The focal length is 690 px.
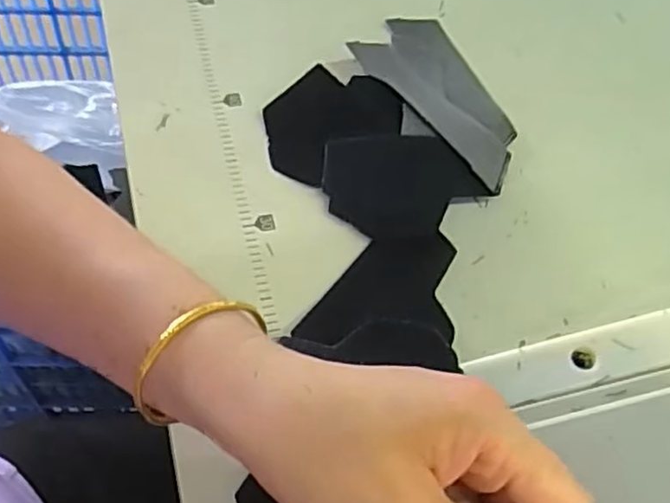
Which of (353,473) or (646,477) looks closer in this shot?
(353,473)

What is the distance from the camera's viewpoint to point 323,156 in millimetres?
431

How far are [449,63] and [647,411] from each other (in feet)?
0.862

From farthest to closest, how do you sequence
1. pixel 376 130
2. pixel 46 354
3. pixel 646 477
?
pixel 46 354, pixel 376 130, pixel 646 477

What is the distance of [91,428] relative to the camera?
0.482 metres

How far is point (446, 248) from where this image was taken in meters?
0.407

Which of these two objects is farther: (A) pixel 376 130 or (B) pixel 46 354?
(B) pixel 46 354

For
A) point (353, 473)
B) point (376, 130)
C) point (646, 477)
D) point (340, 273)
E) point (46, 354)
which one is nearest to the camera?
point (353, 473)

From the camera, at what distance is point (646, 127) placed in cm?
48.9

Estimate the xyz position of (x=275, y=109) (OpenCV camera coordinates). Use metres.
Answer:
(-0.039, -0.090, 0.451)

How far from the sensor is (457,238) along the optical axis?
41.3cm

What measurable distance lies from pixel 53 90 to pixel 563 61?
424 millimetres

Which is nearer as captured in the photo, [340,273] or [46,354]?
[340,273]

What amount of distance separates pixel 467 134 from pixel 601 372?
0.168 meters

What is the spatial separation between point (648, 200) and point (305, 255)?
0.222 m

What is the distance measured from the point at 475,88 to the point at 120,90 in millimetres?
237

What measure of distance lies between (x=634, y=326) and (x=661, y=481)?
0.081m

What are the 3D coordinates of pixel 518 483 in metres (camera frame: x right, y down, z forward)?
(0.057, 0.073, 0.218)

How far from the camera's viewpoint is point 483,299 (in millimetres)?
396

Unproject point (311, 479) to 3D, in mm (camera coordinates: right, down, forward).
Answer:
(-7, 71, 209)

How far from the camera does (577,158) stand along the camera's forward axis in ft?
1.540

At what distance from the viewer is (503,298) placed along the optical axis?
0.397 metres

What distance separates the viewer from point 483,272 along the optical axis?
0.407 metres
